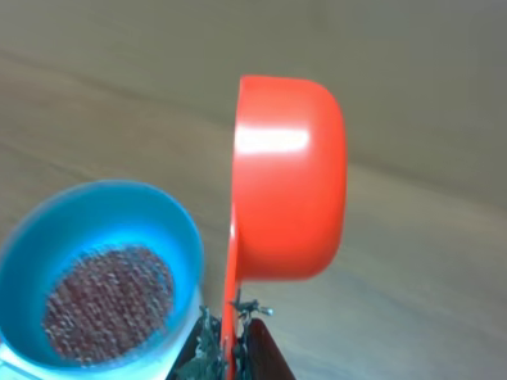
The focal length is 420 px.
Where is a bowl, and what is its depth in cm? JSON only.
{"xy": [104, 215], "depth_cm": 40.2}
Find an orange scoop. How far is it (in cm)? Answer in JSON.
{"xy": [289, 131], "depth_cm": 9.8}
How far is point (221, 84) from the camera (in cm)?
54.1
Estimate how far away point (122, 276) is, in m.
0.390
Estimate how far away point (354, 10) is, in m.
0.392
